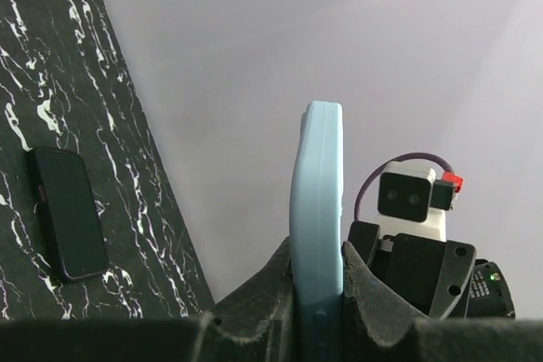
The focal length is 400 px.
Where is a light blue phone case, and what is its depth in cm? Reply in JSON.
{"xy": [317, 250], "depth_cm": 9.6}
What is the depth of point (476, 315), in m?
0.352
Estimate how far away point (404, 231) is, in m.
0.324
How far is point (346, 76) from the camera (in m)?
0.711
